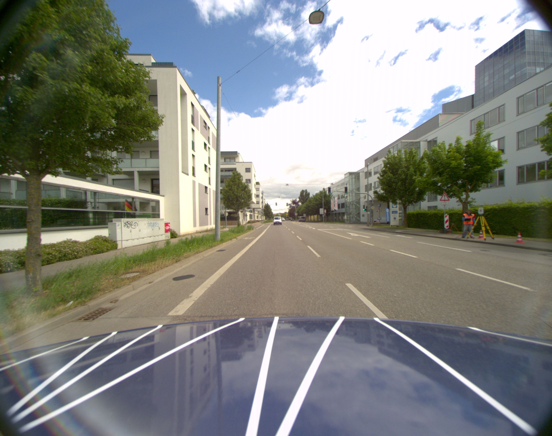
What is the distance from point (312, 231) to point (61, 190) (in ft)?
78.8

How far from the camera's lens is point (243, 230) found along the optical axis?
2062 centimetres

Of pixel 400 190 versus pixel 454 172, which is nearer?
pixel 454 172

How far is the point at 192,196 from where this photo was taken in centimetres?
2100

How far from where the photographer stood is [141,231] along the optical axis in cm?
1213

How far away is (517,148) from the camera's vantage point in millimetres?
20734

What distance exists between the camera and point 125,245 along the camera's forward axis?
10.9 meters

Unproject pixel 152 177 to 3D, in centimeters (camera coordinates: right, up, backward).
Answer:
(-1284, 444, -1994)

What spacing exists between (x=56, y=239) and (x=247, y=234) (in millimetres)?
13322

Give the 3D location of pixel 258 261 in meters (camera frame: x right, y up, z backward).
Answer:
(-0.72, -1.62, -7.61)

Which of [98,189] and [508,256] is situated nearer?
[508,256]

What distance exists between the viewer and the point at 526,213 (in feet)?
41.6

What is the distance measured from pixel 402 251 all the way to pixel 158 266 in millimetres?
9767

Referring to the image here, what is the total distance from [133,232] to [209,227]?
14817 millimetres

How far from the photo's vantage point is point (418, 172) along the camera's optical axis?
2090cm

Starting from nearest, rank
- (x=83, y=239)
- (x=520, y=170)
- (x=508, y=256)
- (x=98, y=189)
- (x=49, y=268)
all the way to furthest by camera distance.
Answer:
(x=49, y=268), (x=508, y=256), (x=83, y=239), (x=98, y=189), (x=520, y=170)

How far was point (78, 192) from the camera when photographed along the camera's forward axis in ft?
32.7

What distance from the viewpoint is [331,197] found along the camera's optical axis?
221 ft

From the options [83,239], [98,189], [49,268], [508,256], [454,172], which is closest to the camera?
[49,268]

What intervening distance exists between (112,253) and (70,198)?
14.9 m

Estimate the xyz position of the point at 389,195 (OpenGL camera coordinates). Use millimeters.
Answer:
(13705, 2978, -23556)

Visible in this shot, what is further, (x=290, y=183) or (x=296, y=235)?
(x=290, y=183)

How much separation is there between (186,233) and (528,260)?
2186 centimetres
